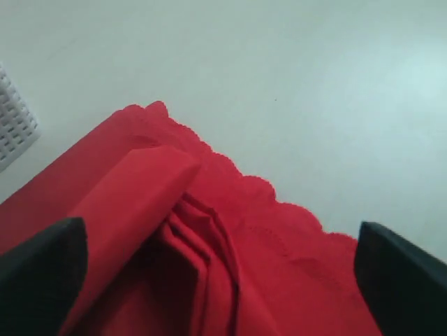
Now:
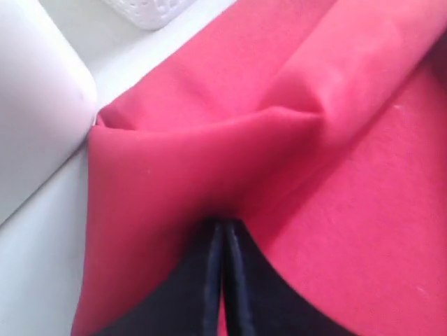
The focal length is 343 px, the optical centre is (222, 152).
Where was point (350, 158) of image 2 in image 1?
out of view
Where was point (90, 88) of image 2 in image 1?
out of view
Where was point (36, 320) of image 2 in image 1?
out of view
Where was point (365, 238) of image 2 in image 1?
out of view
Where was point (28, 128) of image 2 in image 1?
out of view
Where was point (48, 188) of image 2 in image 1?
out of view
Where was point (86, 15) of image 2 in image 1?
out of view
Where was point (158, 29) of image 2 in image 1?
out of view
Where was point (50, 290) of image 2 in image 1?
out of view
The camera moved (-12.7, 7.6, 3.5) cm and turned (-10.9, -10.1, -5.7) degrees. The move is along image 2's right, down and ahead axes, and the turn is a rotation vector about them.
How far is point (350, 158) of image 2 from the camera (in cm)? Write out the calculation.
Match in image 1: out of view, so can't triangulate
Estimated depth: about 17.7 cm
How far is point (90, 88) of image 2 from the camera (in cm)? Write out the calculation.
Match in image 1: out of view, so can't triangulate
Estimated depth: about 21.7 cm
